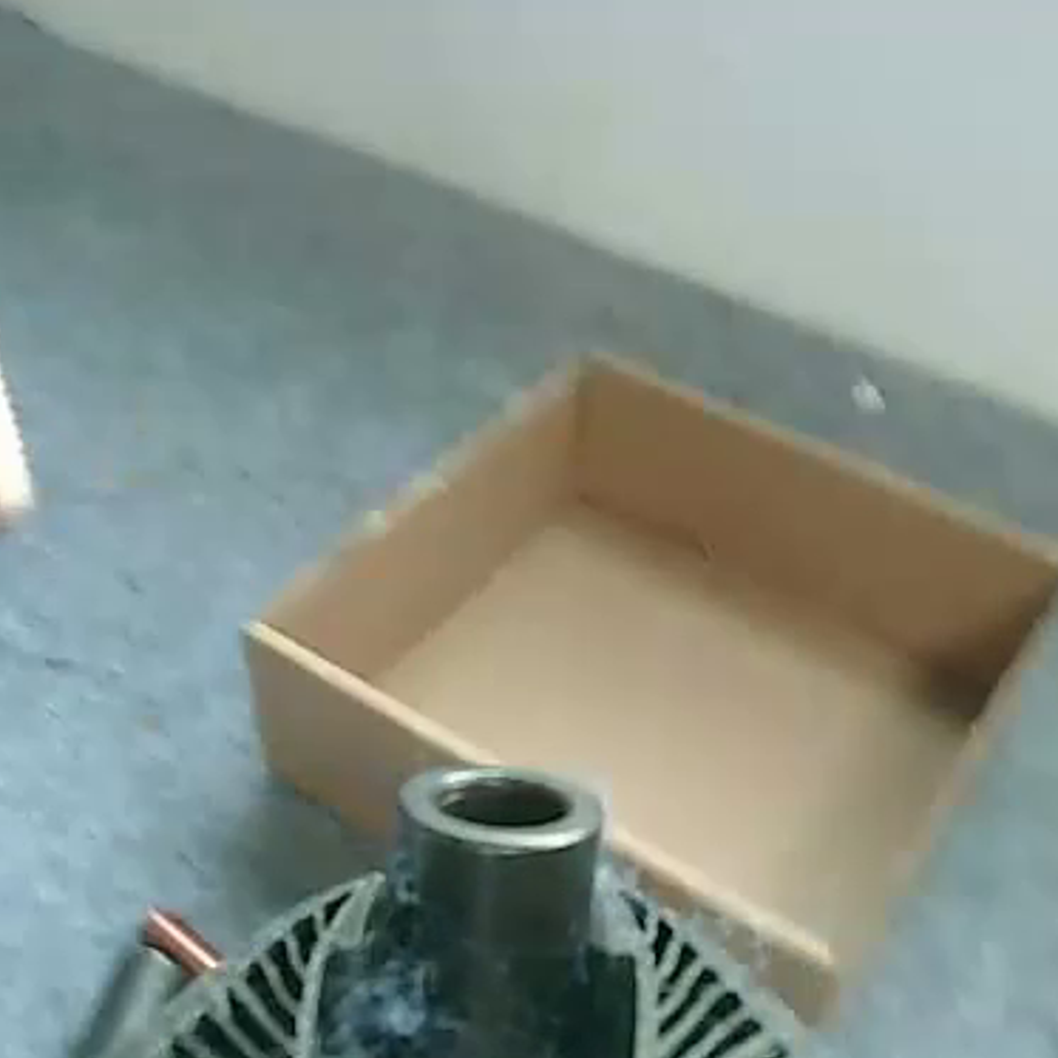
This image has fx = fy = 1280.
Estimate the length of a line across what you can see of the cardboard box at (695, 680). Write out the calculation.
True span ≈ 17.2 cm
Edges: (354, 535), (952, 789)
Span in the image = √((952 − 354)² + (789 − 535)²) = 650 px
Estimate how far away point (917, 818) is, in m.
0.335
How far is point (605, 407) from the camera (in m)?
0.386
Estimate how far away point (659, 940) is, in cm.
11.8
